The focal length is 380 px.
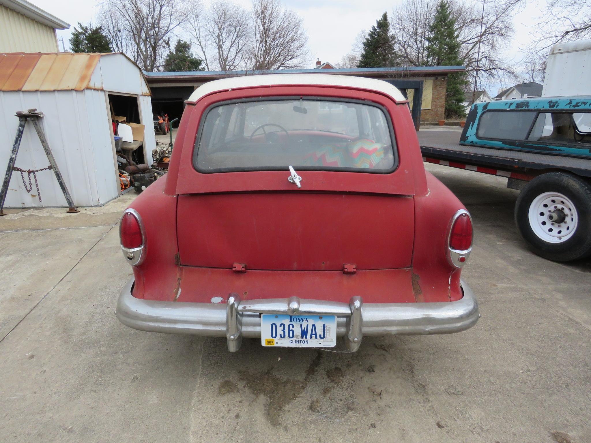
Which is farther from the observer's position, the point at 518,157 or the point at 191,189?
the point at 518,157

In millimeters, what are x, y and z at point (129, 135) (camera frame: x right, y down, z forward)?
(-3589, -1861, 8211)

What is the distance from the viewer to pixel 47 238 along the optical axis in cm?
502

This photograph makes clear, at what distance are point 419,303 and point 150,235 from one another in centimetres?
161

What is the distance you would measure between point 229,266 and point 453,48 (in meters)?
33.9

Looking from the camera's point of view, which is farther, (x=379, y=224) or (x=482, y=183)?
(x=482, y=183)

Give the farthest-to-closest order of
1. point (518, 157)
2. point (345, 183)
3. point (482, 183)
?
point (482, 183) → point (518, 157) → point (345, 183)

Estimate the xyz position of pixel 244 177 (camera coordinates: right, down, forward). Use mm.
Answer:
(-291, -251, 2170)

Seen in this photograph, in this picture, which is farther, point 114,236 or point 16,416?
point 114,236

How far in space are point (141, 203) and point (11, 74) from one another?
18.7 feet

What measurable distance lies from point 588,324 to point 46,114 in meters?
7.38

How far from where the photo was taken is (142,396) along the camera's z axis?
2.32 meters

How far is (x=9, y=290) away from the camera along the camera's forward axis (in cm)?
367

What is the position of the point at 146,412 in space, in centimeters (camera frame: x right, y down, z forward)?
(-86, 111, 220)

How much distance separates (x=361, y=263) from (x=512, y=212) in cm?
517

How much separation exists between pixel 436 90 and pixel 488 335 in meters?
23.7

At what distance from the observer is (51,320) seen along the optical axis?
316 centimetres

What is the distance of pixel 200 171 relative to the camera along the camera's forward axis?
7.40ft

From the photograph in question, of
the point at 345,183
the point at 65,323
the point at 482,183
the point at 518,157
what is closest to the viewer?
the point at 345,183

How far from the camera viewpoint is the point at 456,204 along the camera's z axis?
2.23 m

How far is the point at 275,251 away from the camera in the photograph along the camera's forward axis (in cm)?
224

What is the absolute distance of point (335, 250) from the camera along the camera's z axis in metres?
2.23

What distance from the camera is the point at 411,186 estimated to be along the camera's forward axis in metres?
2.21
